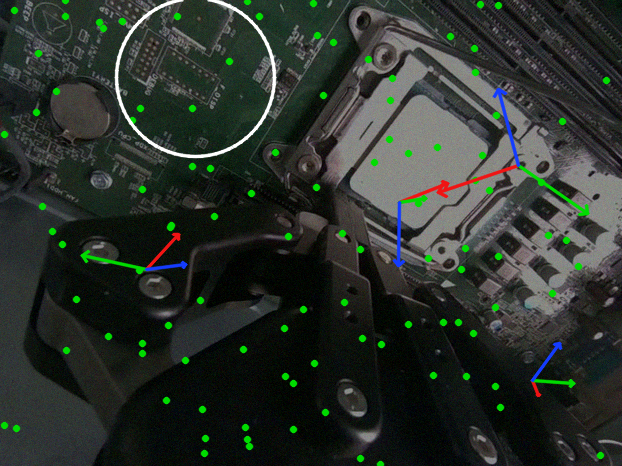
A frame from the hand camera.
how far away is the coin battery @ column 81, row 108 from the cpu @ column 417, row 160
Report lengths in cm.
About 12.4 cm

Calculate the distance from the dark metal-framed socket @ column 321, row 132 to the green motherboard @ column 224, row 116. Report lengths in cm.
About 3.7 cm

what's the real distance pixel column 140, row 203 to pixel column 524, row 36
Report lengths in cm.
About 15.8 cm

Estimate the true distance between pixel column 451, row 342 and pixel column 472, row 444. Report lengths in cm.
About 4.3 cm

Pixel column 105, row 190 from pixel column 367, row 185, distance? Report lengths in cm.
About 10.6 cm

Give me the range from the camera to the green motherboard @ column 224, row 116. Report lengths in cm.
About 14.4 cm

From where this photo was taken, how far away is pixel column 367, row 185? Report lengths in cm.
About 15.1 cm

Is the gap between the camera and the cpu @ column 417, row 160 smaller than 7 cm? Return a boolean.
False

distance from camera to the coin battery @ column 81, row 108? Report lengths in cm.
About 13.5 cm

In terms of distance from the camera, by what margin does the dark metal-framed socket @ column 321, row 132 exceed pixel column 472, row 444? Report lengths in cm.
About 7.9 cm

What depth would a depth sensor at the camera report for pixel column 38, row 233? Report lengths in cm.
About 14.0 cm

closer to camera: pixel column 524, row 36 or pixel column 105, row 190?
Pixel column 524, row 36

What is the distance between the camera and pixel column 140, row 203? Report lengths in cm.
About 16.0 cm

